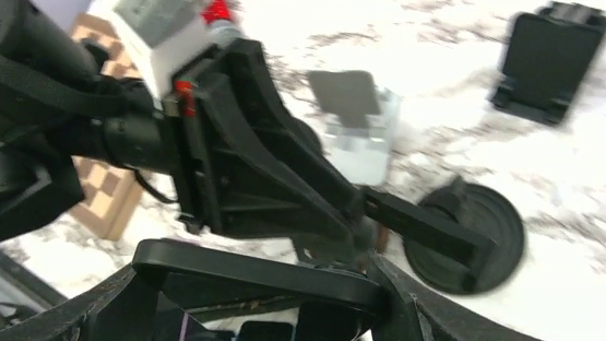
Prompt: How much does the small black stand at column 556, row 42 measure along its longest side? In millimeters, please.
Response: 108 mm.

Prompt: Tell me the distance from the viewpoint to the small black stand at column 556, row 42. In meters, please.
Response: 0.346 m.

